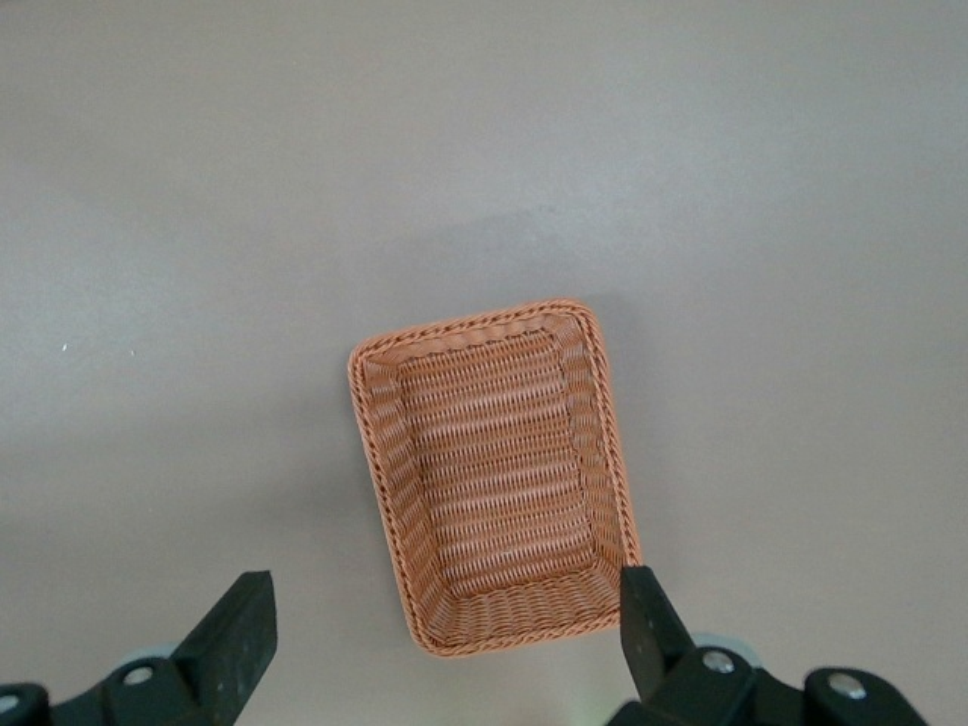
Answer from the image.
The span of the basket from edge to edge is 240 millimetres.
